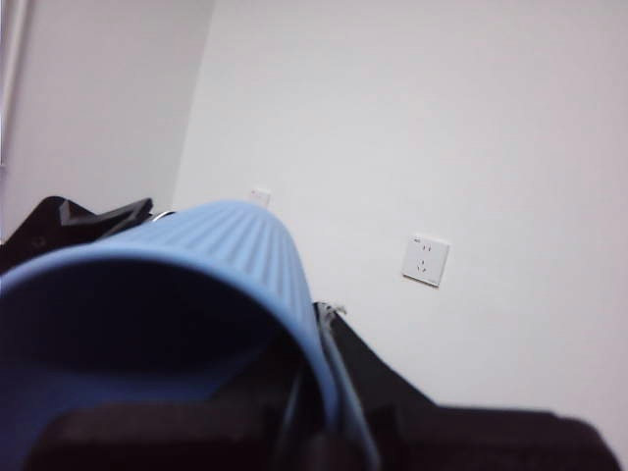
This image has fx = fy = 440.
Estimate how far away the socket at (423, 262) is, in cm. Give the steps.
Real size ≈ 9.4 cm
Edges: (419, 282), (430, 237)
Size in the image = √((430 - 419)² + (282 - 237)²) = 46 px
Distance = focal length × real size / size in the image = 440 × 9.4 / 46 = 89.9 cm
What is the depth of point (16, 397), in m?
0.110
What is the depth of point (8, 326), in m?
0.105
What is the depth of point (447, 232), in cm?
87.0
